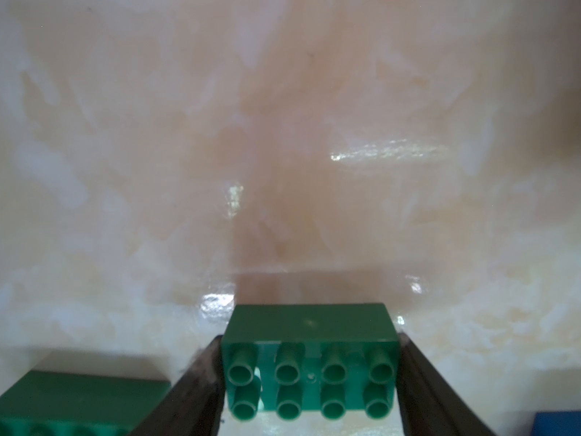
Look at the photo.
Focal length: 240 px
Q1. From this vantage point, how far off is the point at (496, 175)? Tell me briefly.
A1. The distance between the lens and the point at (496, 175) is 0.087 m.

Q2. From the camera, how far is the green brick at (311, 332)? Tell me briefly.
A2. In this image, the depth of the green brick at (311, 332) is roughly 0.090 m.

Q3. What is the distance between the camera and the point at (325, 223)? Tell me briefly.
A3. In camera coordinates, the point at (325, 223) has a depth of 0.096 m.

